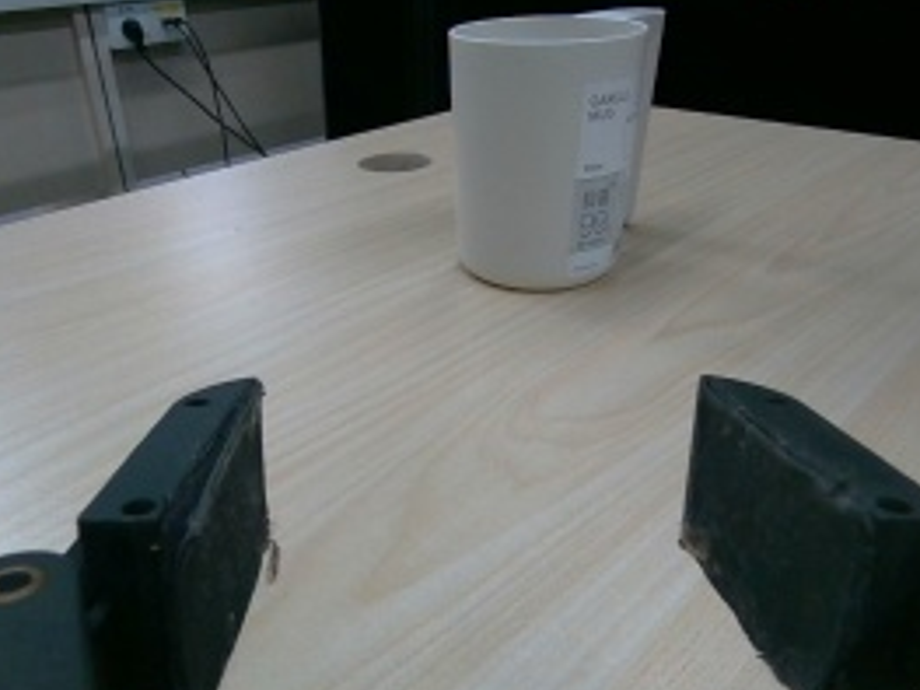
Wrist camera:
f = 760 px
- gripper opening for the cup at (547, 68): 6.7 centimeters
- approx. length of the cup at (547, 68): 11.6 centimeters
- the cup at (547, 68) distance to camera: 26.3 centimeters
